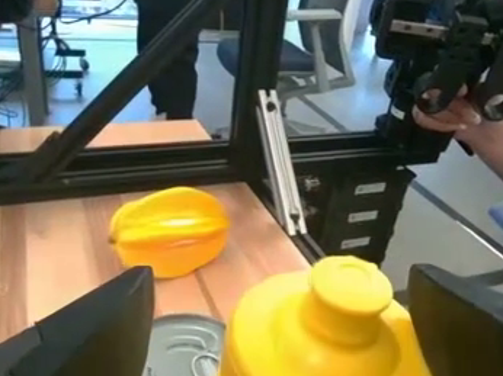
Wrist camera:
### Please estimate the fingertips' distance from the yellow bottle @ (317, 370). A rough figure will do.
Around 0.02 m, I'd say.

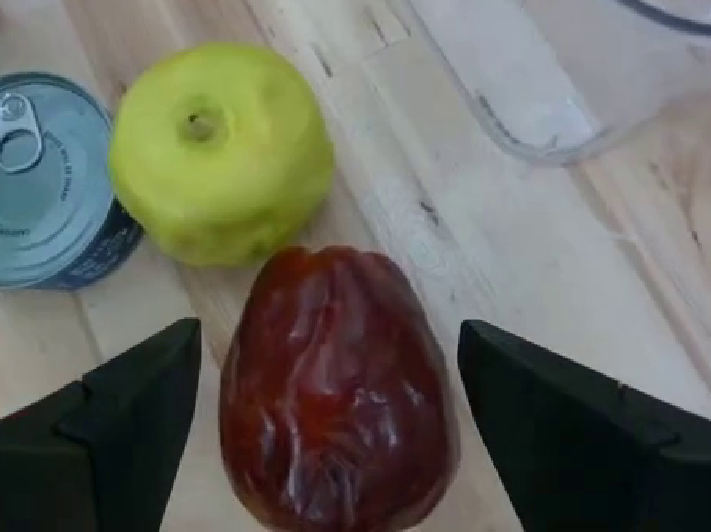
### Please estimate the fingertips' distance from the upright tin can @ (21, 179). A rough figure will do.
Around 0.15 m, I'd say.

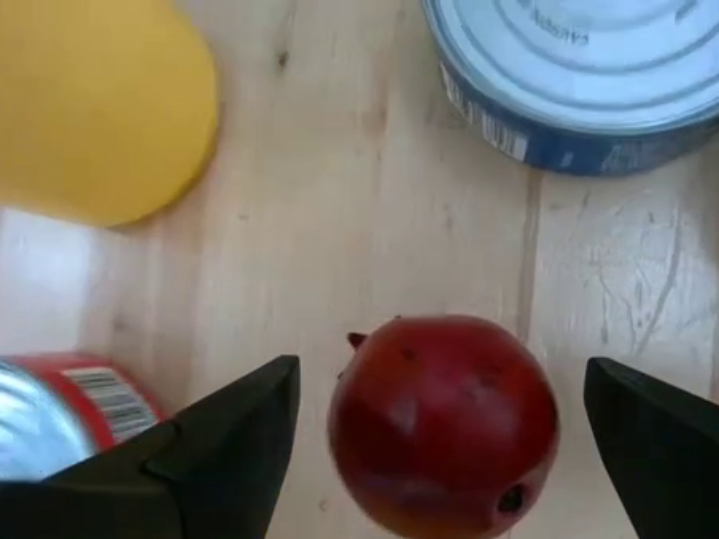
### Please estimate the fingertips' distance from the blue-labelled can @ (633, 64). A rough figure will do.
Around 0.08 m, I'd say.

